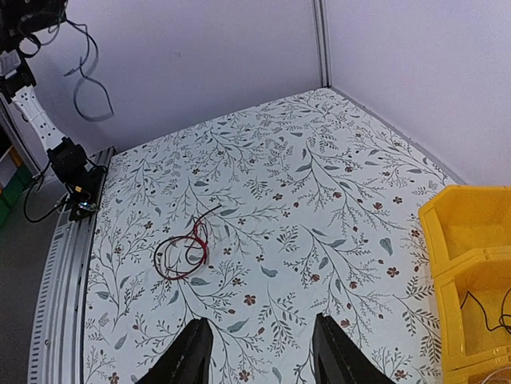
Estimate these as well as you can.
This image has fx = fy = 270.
Q1. Would the yellow three-compartment bin at (465,222) remain out ahead of the end effector after it moves 0.1 metres forward?
A1. yep

Q2. sideways offset the yellow three-compartment bin at (465,222) vs gripper
A2. 0.332 metres to the right

